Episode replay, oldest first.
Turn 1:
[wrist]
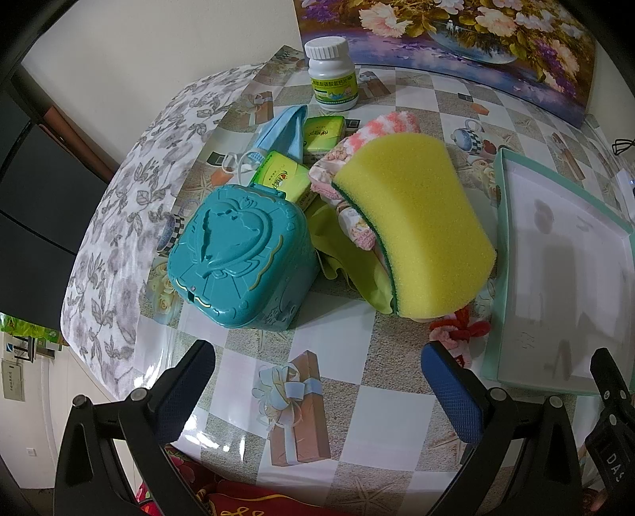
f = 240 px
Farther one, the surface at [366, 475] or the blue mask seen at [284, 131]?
The blue mask seen at [284, 131]
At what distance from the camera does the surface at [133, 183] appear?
13.2in
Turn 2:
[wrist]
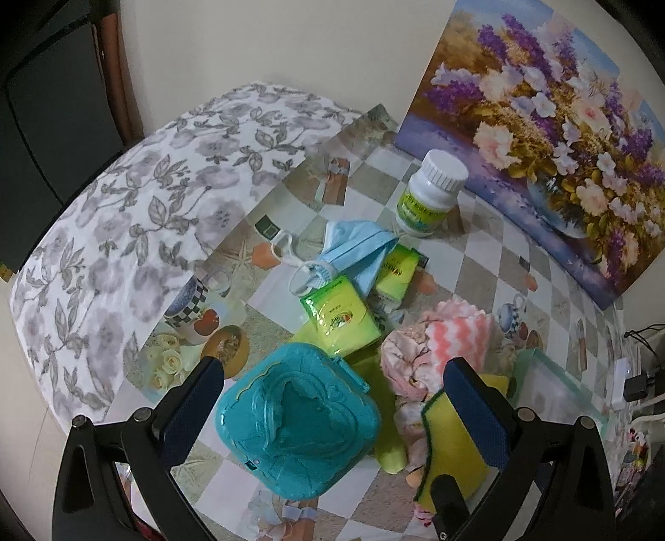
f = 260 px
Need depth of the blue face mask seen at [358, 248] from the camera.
9.1in
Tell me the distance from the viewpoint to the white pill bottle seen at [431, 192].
9.9in
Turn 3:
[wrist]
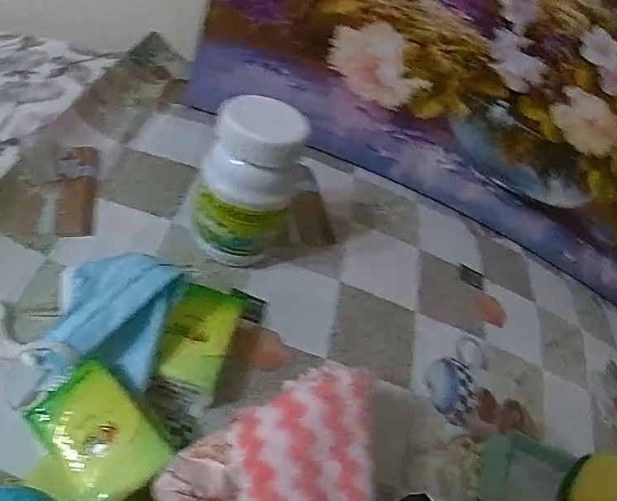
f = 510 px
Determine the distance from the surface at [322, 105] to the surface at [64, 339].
12.4in
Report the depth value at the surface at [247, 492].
6.7in
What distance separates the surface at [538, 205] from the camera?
18.3in
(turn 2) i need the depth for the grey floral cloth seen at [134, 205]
10.8in
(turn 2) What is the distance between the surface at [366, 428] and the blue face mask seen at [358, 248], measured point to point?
6.0in
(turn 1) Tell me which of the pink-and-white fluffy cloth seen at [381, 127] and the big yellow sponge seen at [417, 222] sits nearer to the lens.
The big yellow sponge
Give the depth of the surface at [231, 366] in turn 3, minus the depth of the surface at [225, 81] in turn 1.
-4.5in
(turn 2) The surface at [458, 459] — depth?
4.6in
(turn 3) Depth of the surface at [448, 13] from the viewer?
15.4in
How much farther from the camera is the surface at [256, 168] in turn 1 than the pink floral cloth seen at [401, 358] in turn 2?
3.5in
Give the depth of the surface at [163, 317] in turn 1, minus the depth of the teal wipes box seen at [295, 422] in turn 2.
4.1in
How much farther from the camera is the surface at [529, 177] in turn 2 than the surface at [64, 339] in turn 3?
4.2in
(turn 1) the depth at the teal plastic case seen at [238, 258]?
5.0in
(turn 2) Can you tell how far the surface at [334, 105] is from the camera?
18.1in
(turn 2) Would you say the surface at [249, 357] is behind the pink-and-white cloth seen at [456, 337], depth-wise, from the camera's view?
Yes
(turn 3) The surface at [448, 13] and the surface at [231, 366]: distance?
13.4in
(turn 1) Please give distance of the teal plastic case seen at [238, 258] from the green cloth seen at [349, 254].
3.9in
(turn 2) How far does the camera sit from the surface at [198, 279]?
8.9in
